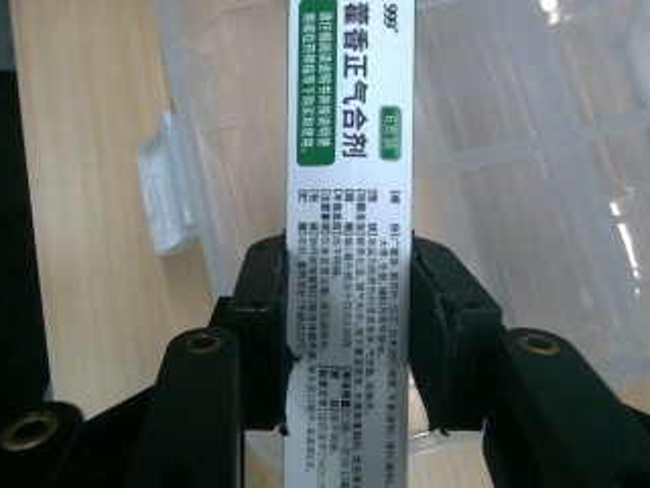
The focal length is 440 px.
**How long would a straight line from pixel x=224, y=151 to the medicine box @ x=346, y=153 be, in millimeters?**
244 mm

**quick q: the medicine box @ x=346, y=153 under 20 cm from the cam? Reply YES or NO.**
YES

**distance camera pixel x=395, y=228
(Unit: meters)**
0.098 m

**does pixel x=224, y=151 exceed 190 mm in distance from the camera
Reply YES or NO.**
YES

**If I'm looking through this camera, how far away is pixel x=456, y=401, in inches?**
3.1 in

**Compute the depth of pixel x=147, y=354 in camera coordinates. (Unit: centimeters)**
30.1 cm

